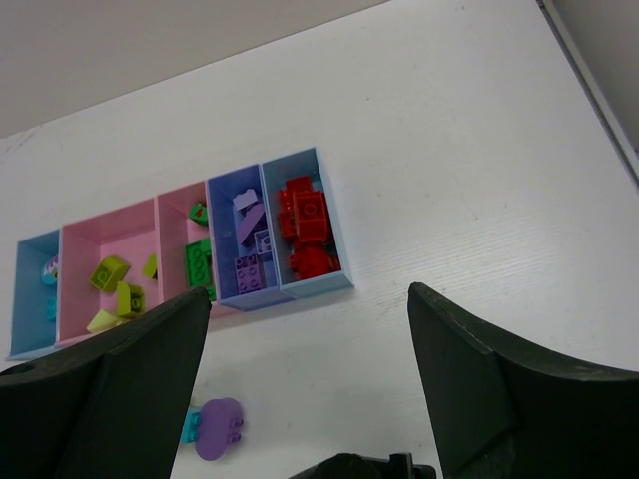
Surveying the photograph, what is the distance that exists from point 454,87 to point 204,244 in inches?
15.96

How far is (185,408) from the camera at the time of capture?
0.403ft

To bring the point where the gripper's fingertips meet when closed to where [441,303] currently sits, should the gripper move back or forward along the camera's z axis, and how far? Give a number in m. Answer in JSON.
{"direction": "back", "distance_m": 0.032}

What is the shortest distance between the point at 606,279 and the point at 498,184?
15.9cm

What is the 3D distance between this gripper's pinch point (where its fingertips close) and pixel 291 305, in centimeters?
36.2

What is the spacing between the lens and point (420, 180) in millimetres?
515

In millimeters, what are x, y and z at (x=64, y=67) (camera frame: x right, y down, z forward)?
(-411, -280, 623)

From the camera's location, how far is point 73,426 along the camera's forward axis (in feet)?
0.226

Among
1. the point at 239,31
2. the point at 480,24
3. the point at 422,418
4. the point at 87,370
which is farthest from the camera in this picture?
the point at 239,31

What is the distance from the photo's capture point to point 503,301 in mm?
447

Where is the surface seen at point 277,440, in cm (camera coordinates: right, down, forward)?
(-5.2, 23.2, 45.8)

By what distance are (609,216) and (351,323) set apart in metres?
0.323

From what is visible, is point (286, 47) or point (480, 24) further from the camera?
point (286, 47)

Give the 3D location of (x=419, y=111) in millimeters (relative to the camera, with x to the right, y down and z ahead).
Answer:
(137, -182, 547)

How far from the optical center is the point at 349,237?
0.514 meters

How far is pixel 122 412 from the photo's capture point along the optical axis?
0.085 meters

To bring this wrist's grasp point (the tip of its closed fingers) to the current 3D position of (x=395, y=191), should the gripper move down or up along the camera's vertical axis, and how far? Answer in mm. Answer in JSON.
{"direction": "up", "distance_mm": 87}

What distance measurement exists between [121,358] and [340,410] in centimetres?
40.8

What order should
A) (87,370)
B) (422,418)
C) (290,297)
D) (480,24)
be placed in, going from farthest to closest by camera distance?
1. (480,24)
2. (290,297)
3. (422,418)
4. (87,370)

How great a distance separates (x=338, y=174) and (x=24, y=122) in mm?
604

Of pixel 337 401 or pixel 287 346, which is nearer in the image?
pixel 337 401

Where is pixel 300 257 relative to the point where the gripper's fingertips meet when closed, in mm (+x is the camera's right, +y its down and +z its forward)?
(-20, -1, 324)

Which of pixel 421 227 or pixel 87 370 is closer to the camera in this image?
pixel 87 370

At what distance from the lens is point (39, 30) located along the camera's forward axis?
56.1 cm

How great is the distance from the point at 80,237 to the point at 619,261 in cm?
69.1

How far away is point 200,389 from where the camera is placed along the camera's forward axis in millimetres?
498

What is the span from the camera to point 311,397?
0.464 metres
